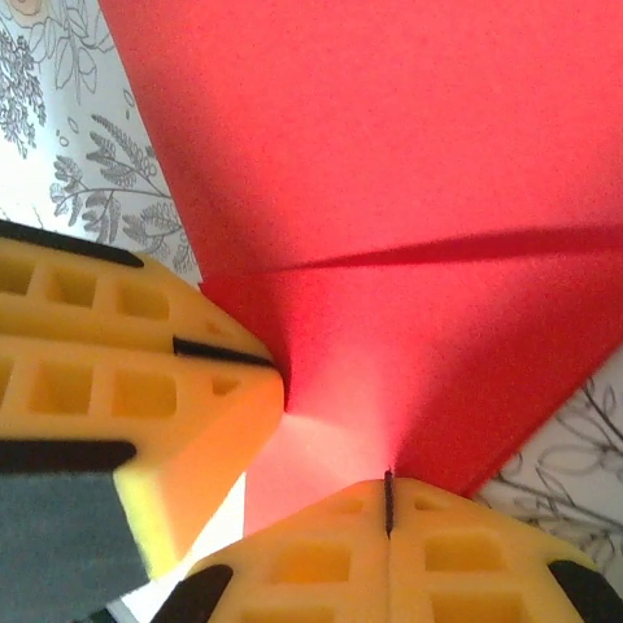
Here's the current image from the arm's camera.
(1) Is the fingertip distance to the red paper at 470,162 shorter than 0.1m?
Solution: yes
